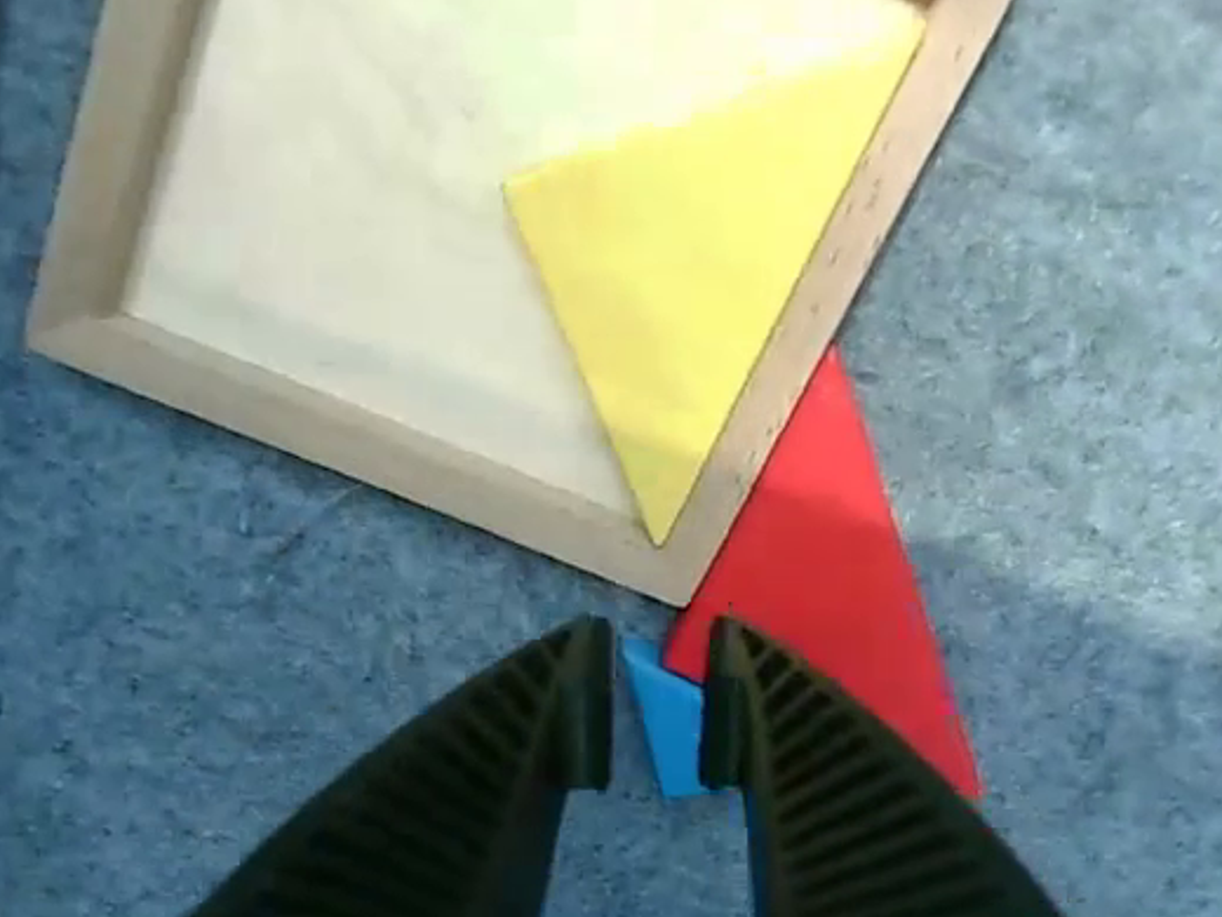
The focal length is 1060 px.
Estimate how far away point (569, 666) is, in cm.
11.4
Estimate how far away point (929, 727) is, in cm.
19.9
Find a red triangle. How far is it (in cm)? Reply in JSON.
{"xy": [811, 570], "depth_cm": 18.7}
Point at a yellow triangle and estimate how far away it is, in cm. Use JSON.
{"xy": [670, 238], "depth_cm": 16.6}
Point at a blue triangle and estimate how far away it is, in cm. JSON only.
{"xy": [666, 697], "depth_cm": 20.2}
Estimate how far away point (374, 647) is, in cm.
20.4
